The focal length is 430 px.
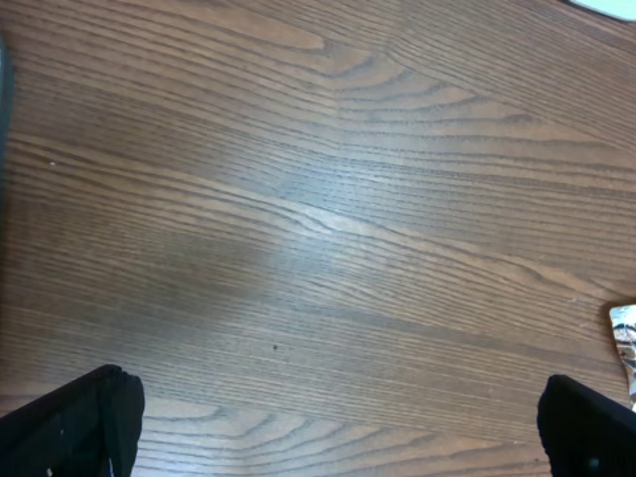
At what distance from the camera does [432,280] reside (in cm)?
35.0

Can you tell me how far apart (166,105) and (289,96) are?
0.09 meters

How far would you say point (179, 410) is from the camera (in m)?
0.32

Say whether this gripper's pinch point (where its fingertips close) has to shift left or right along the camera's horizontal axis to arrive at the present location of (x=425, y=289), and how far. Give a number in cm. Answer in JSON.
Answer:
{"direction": "right", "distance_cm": 8.5}

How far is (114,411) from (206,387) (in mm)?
247

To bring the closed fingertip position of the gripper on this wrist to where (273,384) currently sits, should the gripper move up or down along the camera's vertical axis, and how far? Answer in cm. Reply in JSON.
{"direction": "down", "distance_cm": 7.9}

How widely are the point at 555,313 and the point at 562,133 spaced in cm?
15.9

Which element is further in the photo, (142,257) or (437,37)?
(437,37)

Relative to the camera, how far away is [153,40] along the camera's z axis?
0.29 m

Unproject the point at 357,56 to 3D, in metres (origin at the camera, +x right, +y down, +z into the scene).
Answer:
(0.030, -0.137, 0.322)

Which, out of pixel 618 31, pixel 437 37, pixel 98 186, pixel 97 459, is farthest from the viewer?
pixel 618 31

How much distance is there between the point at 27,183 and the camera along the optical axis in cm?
28.9

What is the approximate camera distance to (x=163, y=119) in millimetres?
301

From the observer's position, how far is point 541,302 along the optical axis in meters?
0.37

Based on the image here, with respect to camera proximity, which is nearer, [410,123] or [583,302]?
[410,123]

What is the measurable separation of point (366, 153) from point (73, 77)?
20.6 cm

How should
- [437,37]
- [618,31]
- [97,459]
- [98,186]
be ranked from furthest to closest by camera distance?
[618,31]
[437,37]
[98,186]
[97,459]

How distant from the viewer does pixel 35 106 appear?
0.938 ft

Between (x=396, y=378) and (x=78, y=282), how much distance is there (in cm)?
24.9

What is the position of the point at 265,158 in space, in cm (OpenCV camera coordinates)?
(-3.8, -5.8, 31.6)

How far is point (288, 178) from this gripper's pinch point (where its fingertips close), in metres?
0.24

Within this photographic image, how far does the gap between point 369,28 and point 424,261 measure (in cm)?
18.5

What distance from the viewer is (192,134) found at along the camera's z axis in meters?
0.30

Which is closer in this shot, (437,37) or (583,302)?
(437,37)

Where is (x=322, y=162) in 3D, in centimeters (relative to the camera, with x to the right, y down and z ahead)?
(0.4, -5.7, 32.4)

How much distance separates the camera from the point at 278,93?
314 millimetres

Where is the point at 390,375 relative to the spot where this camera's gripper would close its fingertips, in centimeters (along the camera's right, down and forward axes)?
(5.6, 7.8, 25.5)
